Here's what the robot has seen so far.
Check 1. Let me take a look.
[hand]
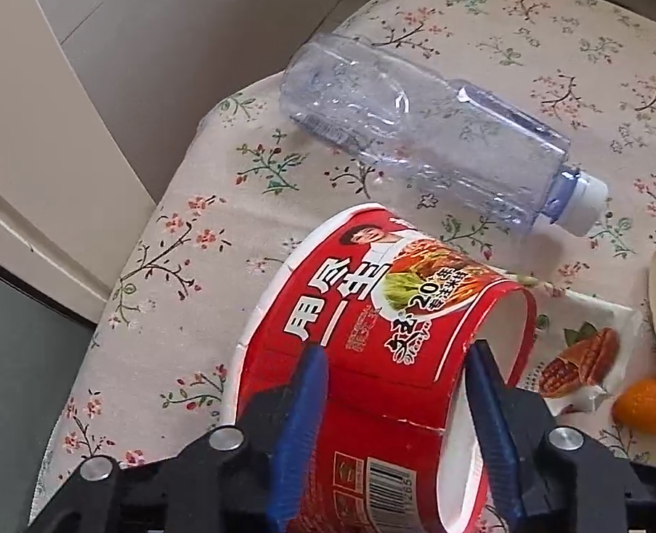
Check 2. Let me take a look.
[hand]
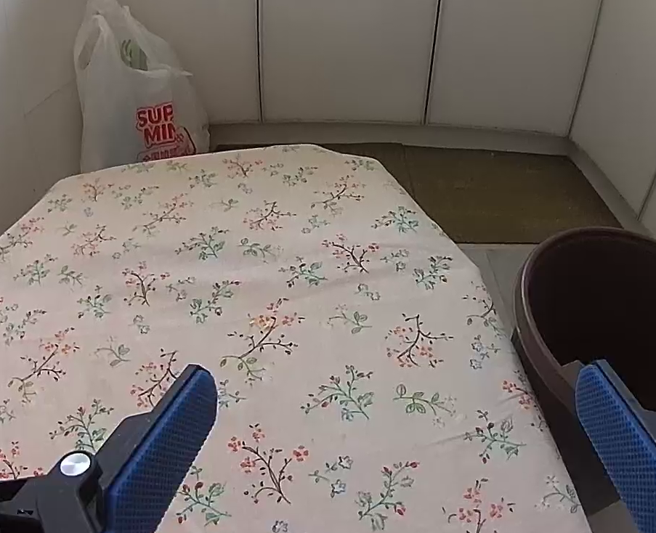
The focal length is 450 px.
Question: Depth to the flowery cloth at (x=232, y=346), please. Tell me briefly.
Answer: The depth is 34.7 centimeters.

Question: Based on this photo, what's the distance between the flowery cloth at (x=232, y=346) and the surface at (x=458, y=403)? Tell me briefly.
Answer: Estimated: 17.7 centimeters.

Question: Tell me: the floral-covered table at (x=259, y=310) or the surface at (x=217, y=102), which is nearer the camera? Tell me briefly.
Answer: The floral-covered table at (x=259, y=310) is nearer.

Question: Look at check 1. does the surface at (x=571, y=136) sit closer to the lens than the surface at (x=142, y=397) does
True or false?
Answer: False

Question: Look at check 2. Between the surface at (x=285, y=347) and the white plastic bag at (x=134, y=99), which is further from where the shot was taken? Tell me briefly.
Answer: The white plastic bag at (x=134, y=99), by depth.

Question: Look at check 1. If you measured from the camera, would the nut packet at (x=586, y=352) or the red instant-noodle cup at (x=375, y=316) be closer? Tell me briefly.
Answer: The red instant-noodle cup is the nearer one.

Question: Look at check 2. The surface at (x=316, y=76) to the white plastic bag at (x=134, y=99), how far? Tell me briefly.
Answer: It comes to 42.1 centimeters.

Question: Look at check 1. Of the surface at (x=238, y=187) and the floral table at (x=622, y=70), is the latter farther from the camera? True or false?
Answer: True

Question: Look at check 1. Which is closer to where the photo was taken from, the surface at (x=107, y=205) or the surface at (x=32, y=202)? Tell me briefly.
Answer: The closer one is the surface at (x=32, y=202).

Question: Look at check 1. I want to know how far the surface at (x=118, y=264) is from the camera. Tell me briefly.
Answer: Looks like 23.1 centimeters.

